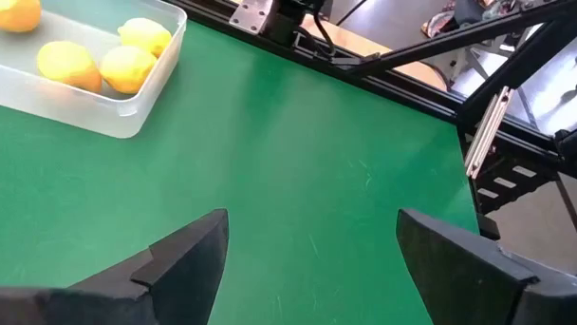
How far would the fingers have to move in a straight line to touch the yellow lemon at (x=65, y=61)?

34.2 centimeters.

